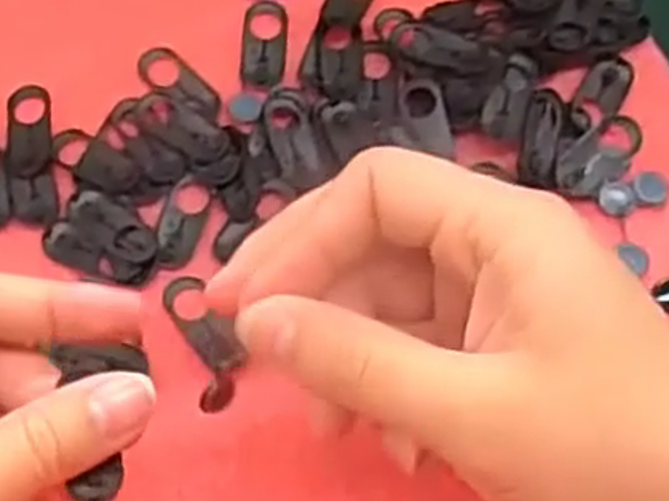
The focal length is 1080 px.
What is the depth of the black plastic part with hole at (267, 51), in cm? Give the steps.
Edges: (267, 0), (261, 90)
Physical span: about 3.0 cm
Span in pixels = sqrt((267 - 261)^2 + (90 - 0)^2) = 90 px
Distance from the camera = focal length * physical span / span in pixels = 1080 * 3.0 / 90 = 36.0 cm
